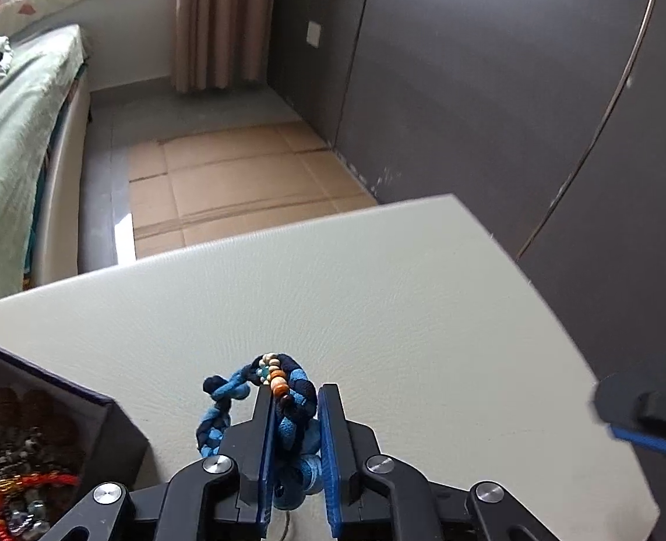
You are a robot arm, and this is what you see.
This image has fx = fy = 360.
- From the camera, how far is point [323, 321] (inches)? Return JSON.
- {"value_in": 8.6}
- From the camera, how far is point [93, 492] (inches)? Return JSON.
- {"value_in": 2.2}
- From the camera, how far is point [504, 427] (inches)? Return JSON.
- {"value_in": 7.5}
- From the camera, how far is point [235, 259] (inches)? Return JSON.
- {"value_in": 9.3}
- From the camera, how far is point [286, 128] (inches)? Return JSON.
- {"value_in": 50.7}
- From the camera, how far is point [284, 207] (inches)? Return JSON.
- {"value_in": 38.2}
